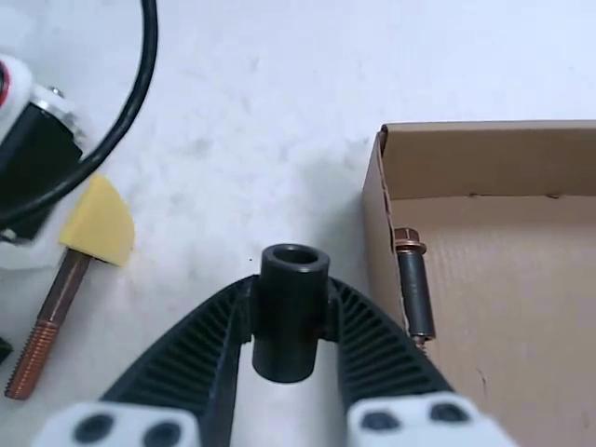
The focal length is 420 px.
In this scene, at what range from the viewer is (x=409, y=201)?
8.15 inches

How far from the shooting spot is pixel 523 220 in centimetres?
20.4

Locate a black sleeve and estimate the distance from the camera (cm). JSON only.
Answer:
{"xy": [291, 326], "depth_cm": 12.0}

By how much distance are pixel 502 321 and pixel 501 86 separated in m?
0.140

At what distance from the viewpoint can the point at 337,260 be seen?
0.641 feet

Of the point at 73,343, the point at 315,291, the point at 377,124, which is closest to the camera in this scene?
the point at 315,291

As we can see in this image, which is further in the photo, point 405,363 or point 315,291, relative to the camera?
point 315,291

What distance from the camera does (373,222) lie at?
179 millimetres

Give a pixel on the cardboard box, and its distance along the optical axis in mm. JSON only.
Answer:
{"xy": [377, 196], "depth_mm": 170}

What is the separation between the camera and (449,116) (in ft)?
0.768

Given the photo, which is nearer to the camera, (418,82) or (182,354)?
(182,354)

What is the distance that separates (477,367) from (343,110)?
14.5 cm

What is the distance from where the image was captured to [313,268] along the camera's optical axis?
11.6cm

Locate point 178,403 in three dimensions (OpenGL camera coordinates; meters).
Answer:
(-0.025, -0.035, -0.081)

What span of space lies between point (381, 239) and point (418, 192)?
5.1 cm

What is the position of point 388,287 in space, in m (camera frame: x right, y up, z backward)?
(0.030, -0.023, -0.152)

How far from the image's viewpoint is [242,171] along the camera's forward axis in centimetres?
21.5

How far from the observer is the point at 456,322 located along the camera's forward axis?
0.183m

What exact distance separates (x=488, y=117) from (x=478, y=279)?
0.098 metres
